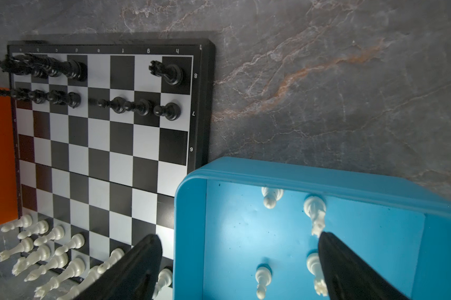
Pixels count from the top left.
(1) If the robot turned its wrist camera as little as possible so that the board seen at (103,164) just slipped out of view, would it turn left or right?
Solution: right
(2) If the hand sits mid-frame, which side of it, right or left, has more room to spare because of the white pawn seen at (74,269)?
Solution: right
(3) From the camera's view, which side of the gripper is the white pawn not on, right or left?
Solution: right
(4) After spinning the image half a turn, is the blue tray seen at (428,243) on the left-hand side?
Solution: yes
(5) To tow the blue tray seen at (428,243) further from the centre of the photo, which side of it should the rope be tied to, right or left?
Solution: right
